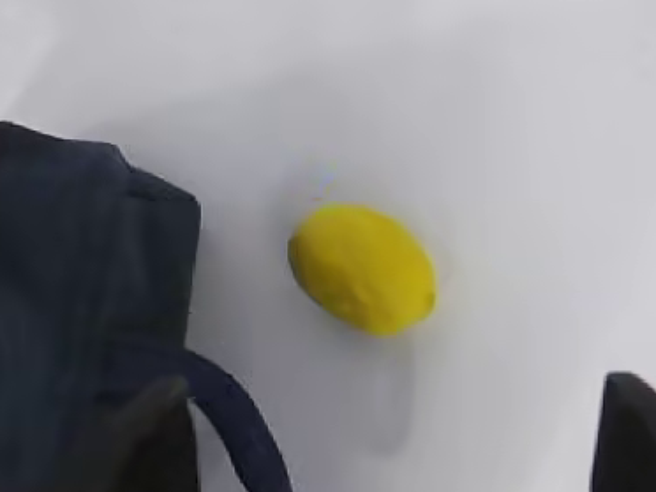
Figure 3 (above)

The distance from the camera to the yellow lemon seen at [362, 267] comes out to 390 mm.
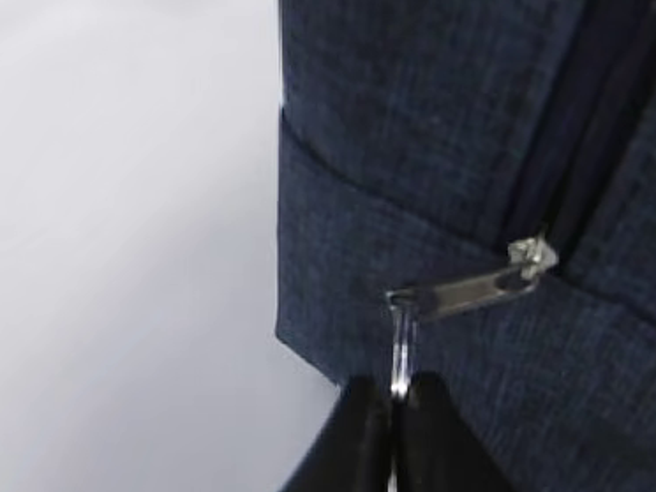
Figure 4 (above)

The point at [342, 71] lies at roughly 113 mm from the camera.
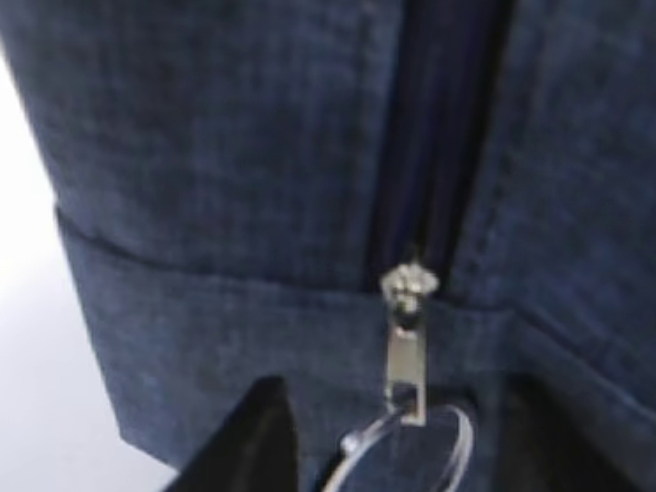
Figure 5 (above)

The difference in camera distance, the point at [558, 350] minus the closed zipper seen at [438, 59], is 20 mm.
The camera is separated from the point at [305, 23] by 81 mm.
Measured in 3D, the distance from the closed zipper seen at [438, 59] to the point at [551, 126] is 13 mm.
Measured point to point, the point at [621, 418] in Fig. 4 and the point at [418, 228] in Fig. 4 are 43 mm apart.
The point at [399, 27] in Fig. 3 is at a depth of 440 mm.
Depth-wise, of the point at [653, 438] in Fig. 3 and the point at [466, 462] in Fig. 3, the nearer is the point at [653, 438] in Fig. 3.
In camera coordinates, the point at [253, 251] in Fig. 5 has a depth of 106 mm.
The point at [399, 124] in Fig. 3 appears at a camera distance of 429 mm.
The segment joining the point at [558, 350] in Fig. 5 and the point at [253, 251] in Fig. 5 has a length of 39 mm.
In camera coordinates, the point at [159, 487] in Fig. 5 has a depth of 205 mm.
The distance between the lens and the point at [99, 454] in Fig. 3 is 97 mm.
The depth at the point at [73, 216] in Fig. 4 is 272 mm.
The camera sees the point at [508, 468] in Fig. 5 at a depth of 103 mm.
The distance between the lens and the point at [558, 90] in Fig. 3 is 422 mm.
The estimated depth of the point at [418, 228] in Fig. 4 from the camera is 125 mm.
